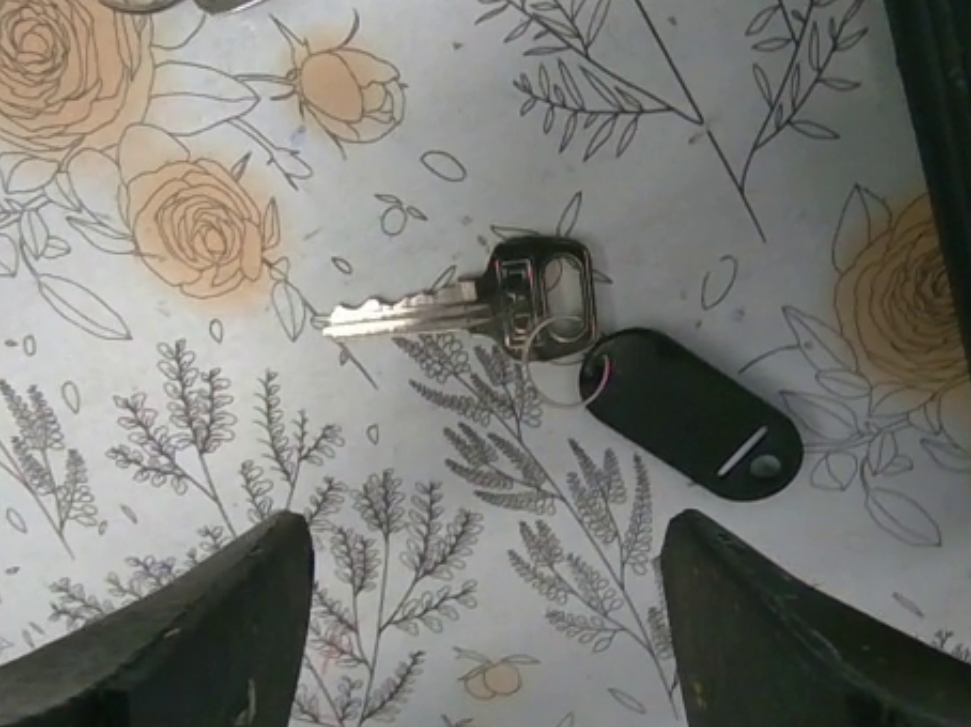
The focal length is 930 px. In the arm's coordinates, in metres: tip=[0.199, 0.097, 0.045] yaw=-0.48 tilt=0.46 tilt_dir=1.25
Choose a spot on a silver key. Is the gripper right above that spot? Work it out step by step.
Silver key: at (497, 306)
Where the gripper would land: (503, 418)
Offset right in the picture ≈ -0.001 m
Offset up in the picture ≈ 0.024 m
Picture right, in the arm's axes = (cos(yaw), sin(yaw)) = (cos(-0.48), sin(-0.48)) = (0.887, -0.462)
Picture up, in the arm's axes = (-sin(yaw), cos(yaw)) = (0.462, 0.887)
Move = offset right × picture right + offset up × picture up = -0.001 × (0.887, -0.462) + 0.024 × (0.462, 0.887) = (0.010, 0.022) m
Target = tip + move = (0.199, 0.097) + (0.010, 0.022) = (0.209, 0.119) m
Length of the move = √(0.010² + 0.022²) = 0.024 m
Lined up (within 0.02 m)? 0.024 ≥ 0.02, so no
